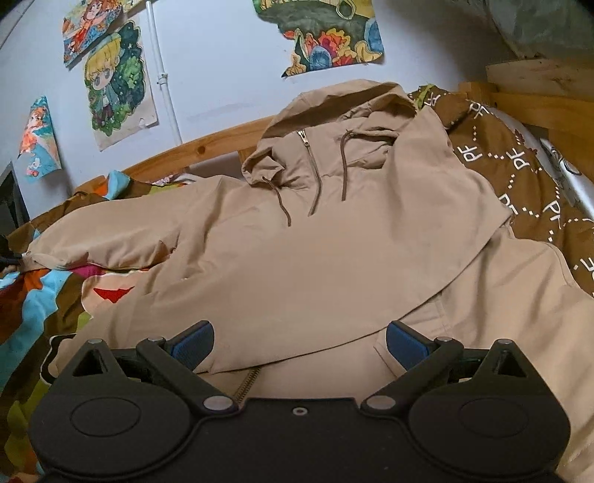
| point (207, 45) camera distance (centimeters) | 51.0 |
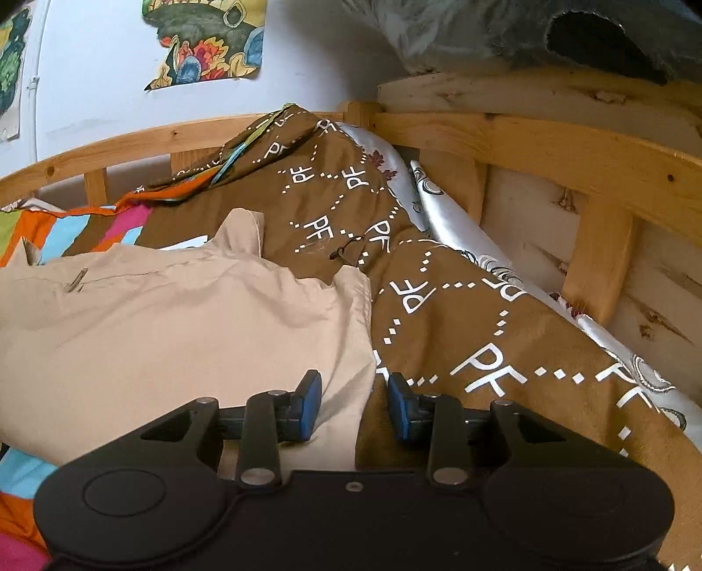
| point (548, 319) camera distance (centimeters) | 14.8 |
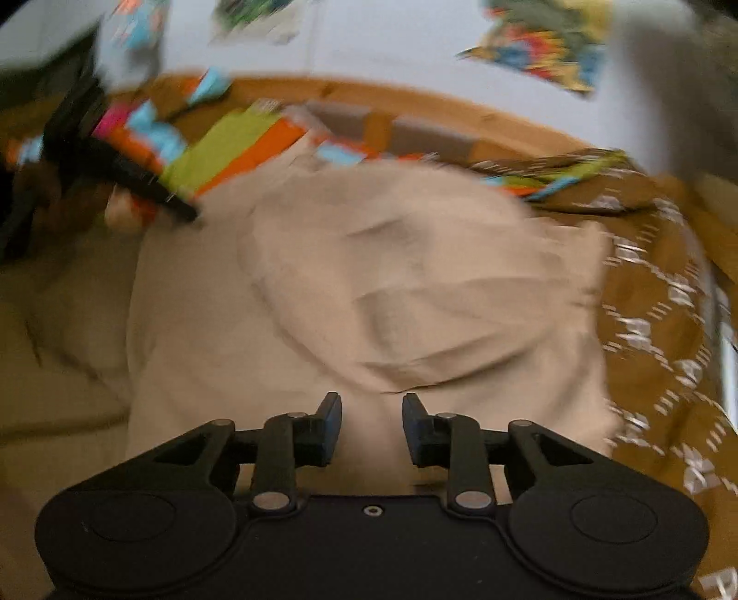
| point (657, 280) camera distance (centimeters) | 25.0 |
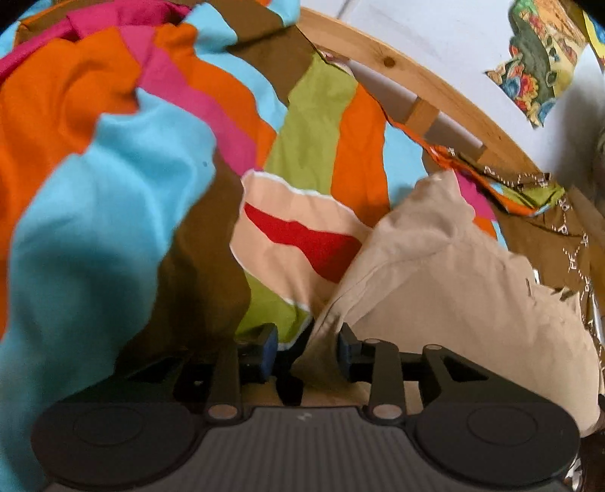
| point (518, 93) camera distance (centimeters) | 41.4 |
